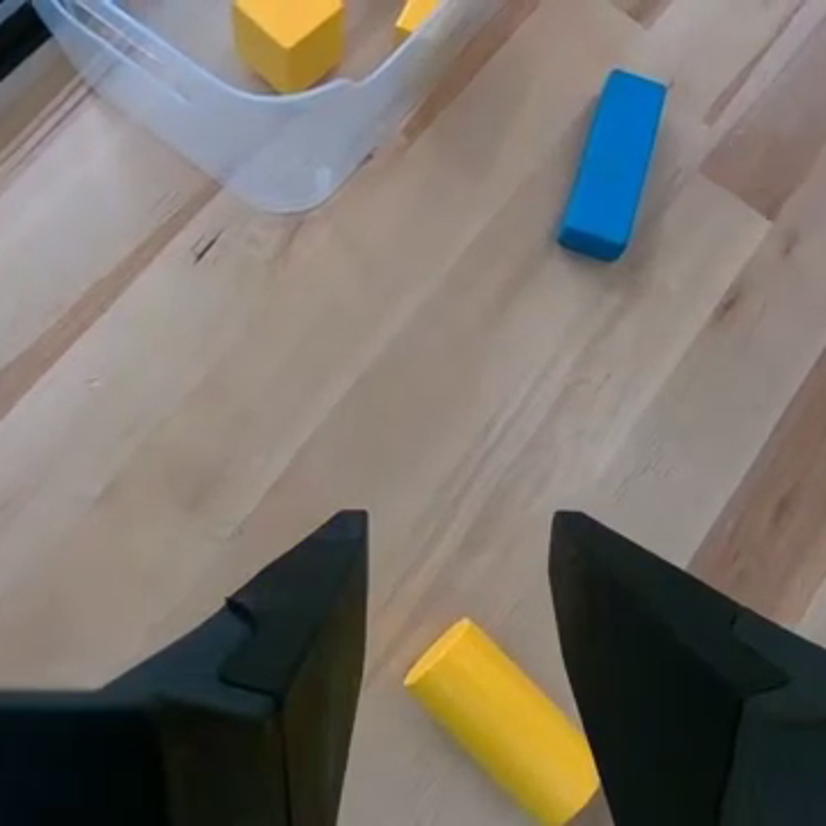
Which side would I find the yellow cylinder block on relative to my fingers, left or right?
Answer:
I'd say right.
Along the tool's pointing axis, how far past the tip is the yellow cylinder block, in millimetres? No need to be exact.
Answer:
81 millimeters forward.
